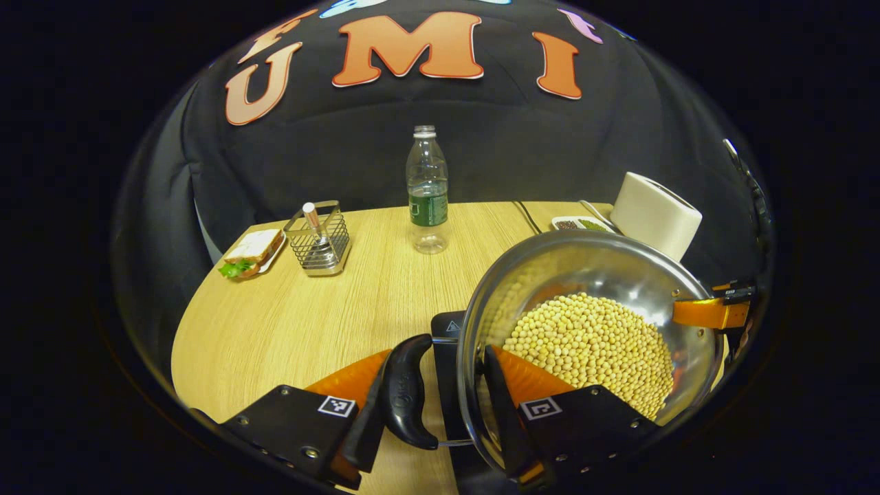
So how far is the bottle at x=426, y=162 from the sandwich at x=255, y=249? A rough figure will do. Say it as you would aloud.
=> Fifteen inches
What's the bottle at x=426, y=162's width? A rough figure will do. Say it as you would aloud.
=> Two inches
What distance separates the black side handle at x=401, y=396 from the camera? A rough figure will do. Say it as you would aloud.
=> Three inches
